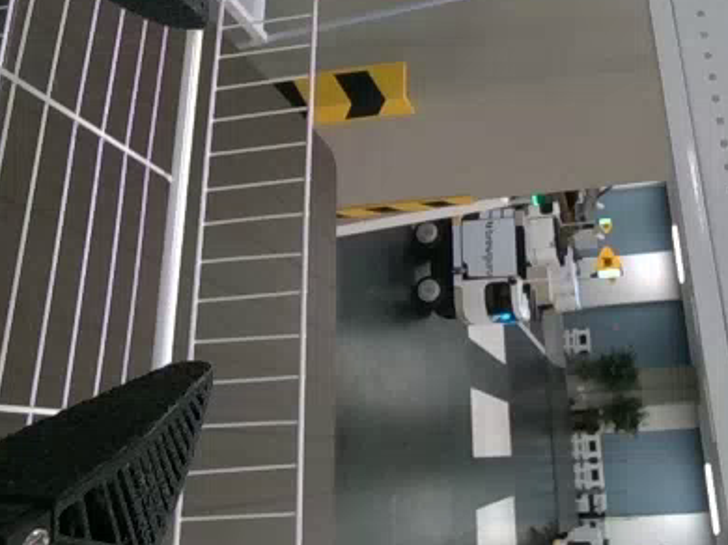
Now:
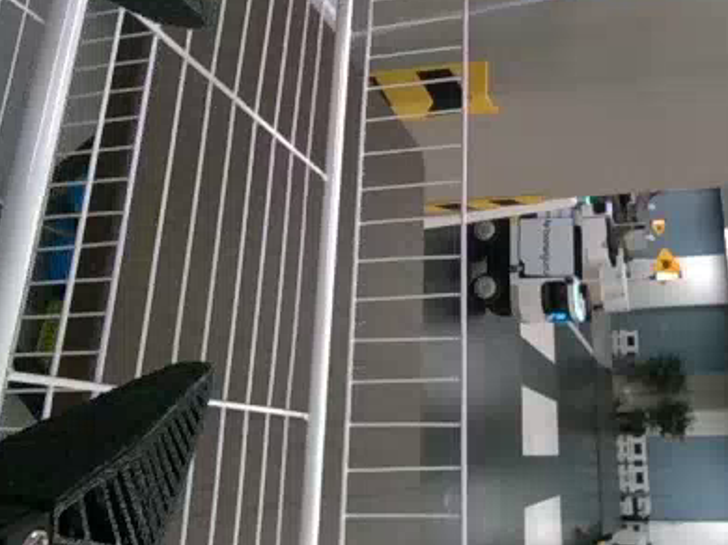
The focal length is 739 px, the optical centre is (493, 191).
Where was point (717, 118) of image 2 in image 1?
[664, 112]
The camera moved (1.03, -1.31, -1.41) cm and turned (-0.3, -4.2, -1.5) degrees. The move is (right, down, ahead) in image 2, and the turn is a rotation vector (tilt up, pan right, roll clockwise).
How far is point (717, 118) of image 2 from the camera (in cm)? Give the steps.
Same point in image 1: (664, 112)
Lens distortion: small
Corrected for the turn = (664, 112) rotated by (0.3, 4.2, 1.5) degrees = (724, 112)
Parallax in x = 724 - 717 = 7 px, too small to triangulate
Depth: about 178.0 cm
